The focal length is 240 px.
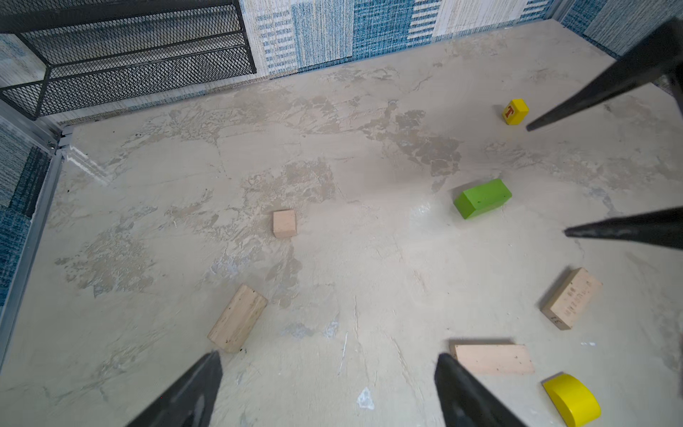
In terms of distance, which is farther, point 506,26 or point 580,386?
point 506,26

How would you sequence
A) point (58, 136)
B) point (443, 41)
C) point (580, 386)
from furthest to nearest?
point (443, 41) > point (58, 136) > point (580, 386)

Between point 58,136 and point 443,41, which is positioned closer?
point 58,136

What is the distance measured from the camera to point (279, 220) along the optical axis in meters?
0.323

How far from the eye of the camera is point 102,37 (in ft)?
1.294

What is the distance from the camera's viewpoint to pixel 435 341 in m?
0.268

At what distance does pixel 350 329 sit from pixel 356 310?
2.0 centimetres

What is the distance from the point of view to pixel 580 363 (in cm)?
25.6

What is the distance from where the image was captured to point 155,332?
0.914ft

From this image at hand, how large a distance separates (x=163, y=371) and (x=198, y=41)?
47.9 centimetres

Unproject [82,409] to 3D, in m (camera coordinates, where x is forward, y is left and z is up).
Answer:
(0.245, 0.251, -0.196)

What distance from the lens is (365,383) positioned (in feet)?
0.825

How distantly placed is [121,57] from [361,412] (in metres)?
0.607

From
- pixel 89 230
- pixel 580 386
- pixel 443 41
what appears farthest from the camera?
pixel 443 41

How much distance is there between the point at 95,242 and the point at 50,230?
80mm

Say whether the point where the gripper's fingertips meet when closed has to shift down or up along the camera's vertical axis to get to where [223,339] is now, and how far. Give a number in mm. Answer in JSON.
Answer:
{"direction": "down", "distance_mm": 78}

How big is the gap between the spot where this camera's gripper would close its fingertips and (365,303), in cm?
20.9

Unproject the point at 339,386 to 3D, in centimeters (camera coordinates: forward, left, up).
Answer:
(25.1, -1.3, -17.7)

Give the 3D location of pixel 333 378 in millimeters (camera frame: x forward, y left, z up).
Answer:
(254, -6, -171)

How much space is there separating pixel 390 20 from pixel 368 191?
0.403 m

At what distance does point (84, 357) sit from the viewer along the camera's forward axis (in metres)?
0.268

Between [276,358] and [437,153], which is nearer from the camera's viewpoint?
[276,358]

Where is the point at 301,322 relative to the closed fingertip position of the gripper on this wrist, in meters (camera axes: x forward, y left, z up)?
(0.187, 0.031, -0.077)

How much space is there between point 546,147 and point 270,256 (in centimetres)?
47.8

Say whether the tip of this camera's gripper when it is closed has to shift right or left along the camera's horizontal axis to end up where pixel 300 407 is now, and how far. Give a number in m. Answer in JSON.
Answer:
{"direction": "left", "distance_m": 0.027}

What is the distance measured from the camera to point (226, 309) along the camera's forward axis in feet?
0.858

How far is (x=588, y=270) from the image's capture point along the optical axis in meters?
0.303
